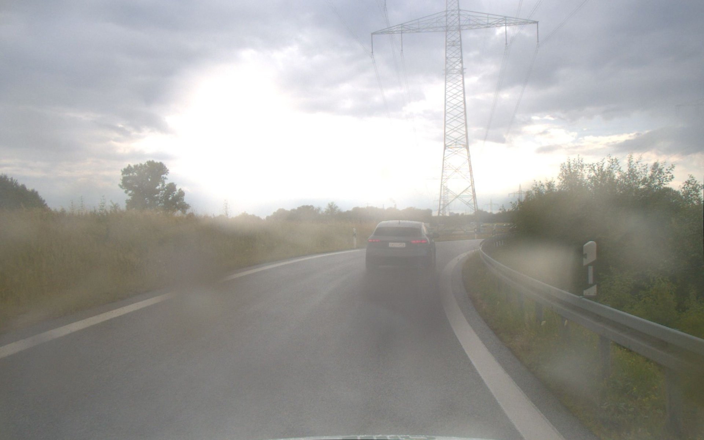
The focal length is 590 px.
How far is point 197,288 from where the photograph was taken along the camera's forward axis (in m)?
12.3

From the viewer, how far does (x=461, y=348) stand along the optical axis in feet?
24.3

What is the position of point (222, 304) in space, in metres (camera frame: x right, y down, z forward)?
(-2.34, 1.44, 10.22)

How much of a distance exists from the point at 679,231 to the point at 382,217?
674 centimetres

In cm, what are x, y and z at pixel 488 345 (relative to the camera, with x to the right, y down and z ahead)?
(167, 157, 755)

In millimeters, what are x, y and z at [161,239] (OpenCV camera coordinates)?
(-8125, 922, 24536)

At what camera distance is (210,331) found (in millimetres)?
7905

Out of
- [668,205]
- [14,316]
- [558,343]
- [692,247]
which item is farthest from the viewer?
[668,205]

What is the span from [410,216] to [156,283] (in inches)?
243

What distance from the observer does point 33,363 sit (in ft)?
19.9

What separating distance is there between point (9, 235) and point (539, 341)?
1417 centimetres

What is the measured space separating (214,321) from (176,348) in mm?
1722

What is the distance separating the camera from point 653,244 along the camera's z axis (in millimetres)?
13734

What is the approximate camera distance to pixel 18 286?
1312 cm

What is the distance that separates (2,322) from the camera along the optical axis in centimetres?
868

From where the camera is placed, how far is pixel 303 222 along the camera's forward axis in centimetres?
4333

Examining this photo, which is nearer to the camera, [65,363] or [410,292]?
[65,363]

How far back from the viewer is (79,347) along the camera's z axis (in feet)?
21.8

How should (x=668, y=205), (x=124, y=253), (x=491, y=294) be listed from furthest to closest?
(x=124, y=253) → (x=668, y=205) → (x=491, y=294)

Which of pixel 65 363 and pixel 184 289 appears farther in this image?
pixel 184 289

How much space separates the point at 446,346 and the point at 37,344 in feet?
15.8

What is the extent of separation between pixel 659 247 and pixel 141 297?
12048 millimetres

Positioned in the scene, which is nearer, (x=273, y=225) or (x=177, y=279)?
(x=177, y=279)
